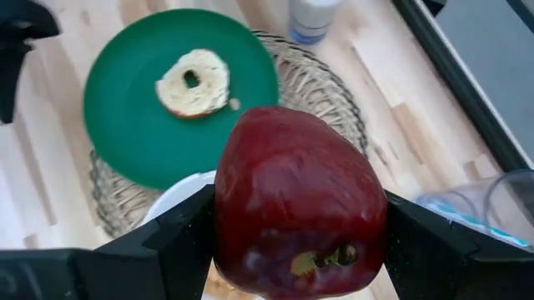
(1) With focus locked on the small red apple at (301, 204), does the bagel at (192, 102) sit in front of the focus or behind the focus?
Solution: behind the focus
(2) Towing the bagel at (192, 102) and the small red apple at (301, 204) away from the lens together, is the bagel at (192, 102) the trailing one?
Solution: no
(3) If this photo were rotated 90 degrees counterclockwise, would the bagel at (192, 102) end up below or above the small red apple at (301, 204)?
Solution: below
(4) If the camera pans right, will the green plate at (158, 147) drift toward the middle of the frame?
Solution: no
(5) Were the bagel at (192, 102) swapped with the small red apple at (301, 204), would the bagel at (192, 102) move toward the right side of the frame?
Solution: yes
